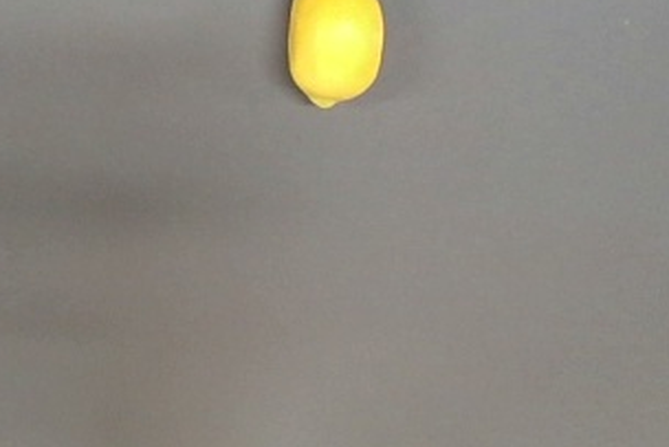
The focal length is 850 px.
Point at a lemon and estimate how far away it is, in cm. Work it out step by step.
Location: (337, 16)
Opposite edges: (289, 37), (384, 37)
Apparent size = 384 - 289 = 95 px
Physical size ~ 6.0 cm
Depth = focal length * physical size / apparent size = 850 * 6.0 / 95 = 53.7 cm
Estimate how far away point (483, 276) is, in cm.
63.2
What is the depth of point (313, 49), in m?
0.538
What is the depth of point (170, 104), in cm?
60.3
